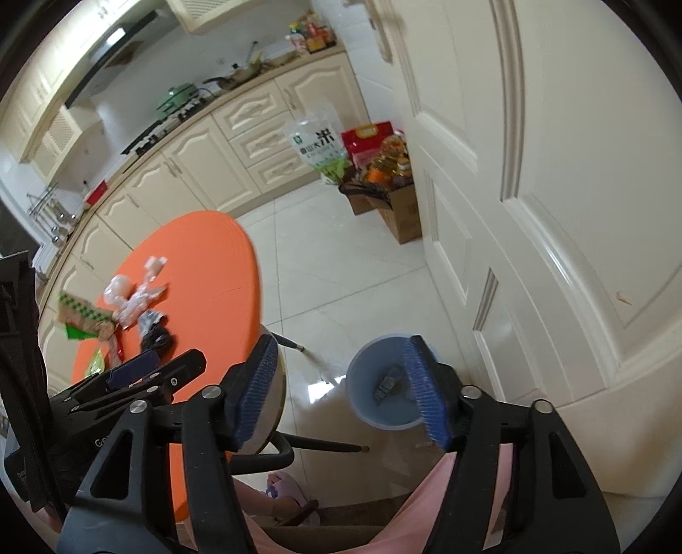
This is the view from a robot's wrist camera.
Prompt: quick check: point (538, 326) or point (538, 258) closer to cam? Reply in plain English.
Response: It's point (538, 258).

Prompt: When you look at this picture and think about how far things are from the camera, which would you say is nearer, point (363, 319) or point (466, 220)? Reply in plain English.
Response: Point (466, 220) is nearer.

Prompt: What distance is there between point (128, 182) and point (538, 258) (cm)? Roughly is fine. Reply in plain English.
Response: ~207 centimetres

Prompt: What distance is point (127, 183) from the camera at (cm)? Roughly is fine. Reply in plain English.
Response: Point (127, 183) sits about 129 centimetres away.

